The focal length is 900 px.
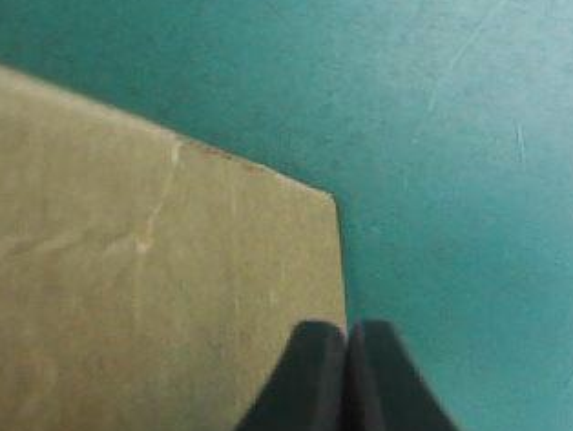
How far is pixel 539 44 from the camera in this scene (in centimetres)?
23.8

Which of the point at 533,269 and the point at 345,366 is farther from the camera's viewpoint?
the point at 533,269

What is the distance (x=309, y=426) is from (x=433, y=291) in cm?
16.2

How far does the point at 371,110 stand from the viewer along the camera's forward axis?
250mm

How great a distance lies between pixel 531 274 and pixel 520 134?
0.125ft

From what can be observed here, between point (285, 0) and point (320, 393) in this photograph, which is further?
point (285, 0)

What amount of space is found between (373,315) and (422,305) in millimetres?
14

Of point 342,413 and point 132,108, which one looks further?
point 132,108

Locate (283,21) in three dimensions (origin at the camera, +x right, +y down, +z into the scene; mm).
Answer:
(-1, -56, 255)

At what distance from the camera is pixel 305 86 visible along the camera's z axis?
10.01 inches

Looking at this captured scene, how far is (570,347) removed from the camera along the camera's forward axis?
24.1 cm

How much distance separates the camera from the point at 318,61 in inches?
9.96

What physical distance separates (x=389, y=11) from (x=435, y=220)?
0.195 ft

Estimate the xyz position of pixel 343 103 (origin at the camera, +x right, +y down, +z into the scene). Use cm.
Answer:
(1.6, -3.2, 25.2)

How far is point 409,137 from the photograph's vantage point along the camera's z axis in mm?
248

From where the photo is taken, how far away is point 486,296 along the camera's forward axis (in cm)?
24.6

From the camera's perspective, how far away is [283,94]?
25.6cm

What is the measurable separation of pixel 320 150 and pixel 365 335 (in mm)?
145

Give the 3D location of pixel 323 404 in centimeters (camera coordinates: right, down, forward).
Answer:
(0.4, 2.0, 9.6)

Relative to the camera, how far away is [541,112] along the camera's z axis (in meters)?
0.239
